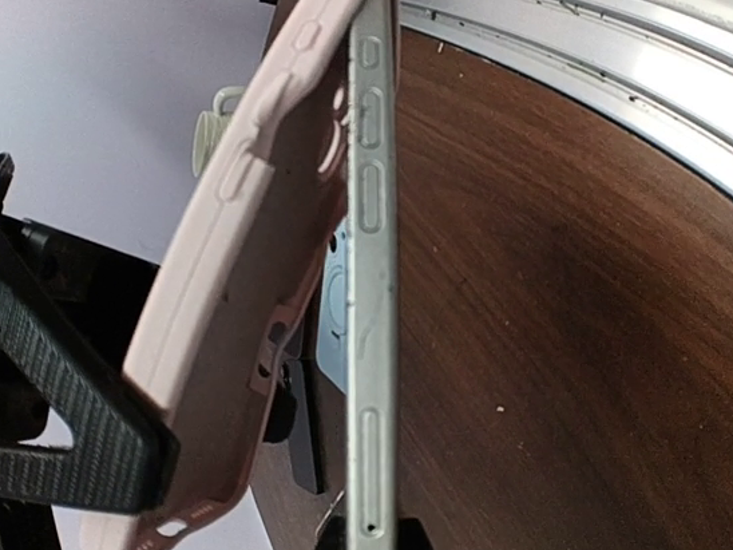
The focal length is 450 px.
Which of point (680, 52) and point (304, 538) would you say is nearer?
point (680, 52)

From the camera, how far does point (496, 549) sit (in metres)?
0.226

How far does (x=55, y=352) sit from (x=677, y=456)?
8.11 inches

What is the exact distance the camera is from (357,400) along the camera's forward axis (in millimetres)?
63

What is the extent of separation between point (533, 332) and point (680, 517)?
0.115m

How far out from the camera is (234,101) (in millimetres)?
529

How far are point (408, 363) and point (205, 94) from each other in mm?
564

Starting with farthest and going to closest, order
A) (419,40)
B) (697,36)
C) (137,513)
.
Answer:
(419,40) > (697,36) > (137,513)

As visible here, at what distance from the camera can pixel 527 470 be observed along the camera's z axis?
0.698 ft

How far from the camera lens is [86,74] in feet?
1.782

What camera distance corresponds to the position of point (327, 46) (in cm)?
7.2

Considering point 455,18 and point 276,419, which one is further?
point 455,18

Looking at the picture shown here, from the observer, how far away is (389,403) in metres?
0.063

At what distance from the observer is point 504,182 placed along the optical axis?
0.231 m

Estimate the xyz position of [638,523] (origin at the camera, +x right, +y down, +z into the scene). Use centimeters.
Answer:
(12.2, 10.8, 15.3)

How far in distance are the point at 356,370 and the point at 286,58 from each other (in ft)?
0.179

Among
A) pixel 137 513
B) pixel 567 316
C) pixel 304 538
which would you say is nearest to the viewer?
pixel 137 513

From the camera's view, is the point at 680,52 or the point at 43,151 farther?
the point at 43,151

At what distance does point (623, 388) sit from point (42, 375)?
0.201 metres

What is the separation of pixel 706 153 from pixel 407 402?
242 mm

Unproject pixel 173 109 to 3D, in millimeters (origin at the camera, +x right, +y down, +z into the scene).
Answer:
(-305, -267, 640)

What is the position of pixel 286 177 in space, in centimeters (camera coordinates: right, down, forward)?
(-1.5, -1.8, 8.3)

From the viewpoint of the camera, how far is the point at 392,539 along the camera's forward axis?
59 mm
